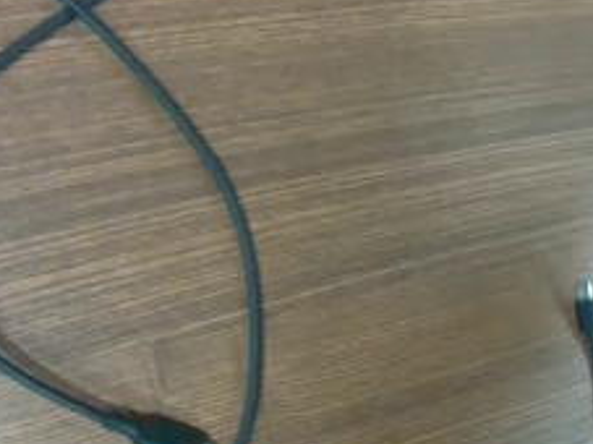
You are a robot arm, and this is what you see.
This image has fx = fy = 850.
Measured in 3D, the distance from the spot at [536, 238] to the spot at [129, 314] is 17.1cm.
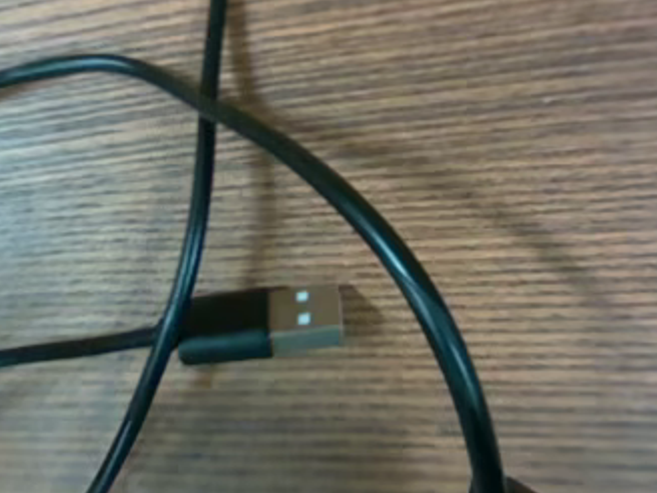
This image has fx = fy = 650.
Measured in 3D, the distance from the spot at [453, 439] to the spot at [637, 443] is 2.8cm.
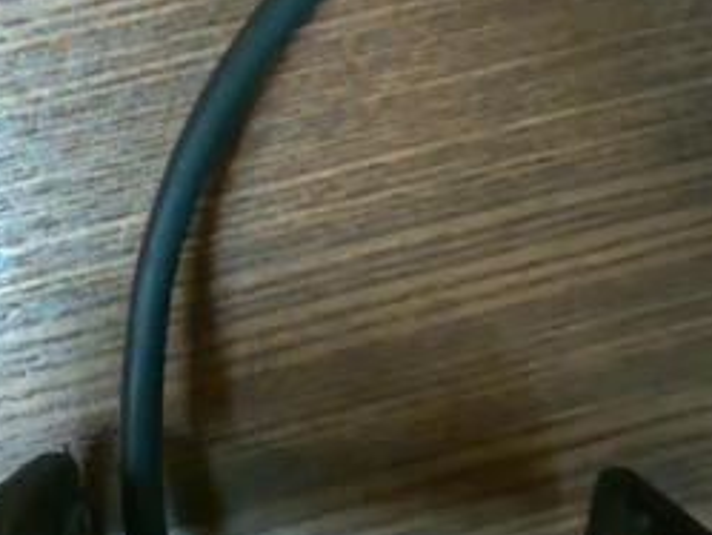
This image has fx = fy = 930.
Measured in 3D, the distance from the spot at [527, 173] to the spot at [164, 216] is 3.9cm.
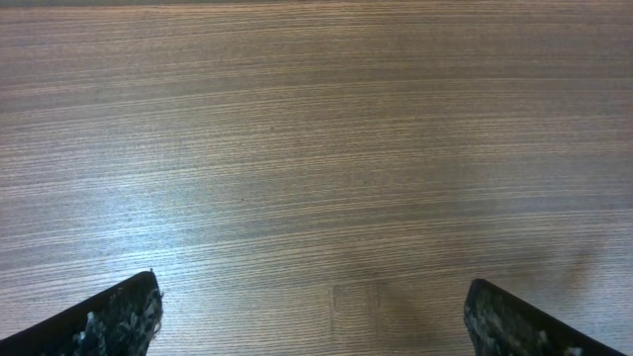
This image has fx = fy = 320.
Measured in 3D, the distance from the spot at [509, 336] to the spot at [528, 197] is 25.6cm.
